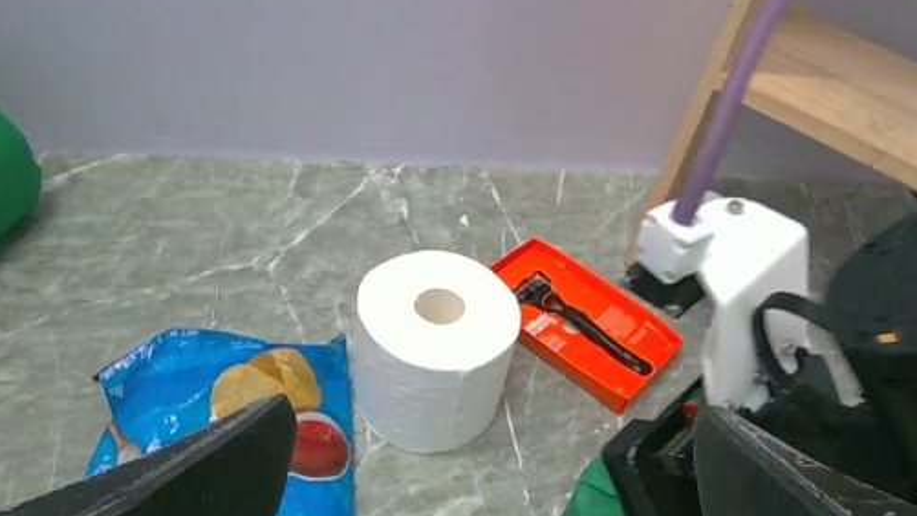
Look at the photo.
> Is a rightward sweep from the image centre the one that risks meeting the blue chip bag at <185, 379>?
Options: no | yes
no
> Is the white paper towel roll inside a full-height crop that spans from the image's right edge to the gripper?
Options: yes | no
no
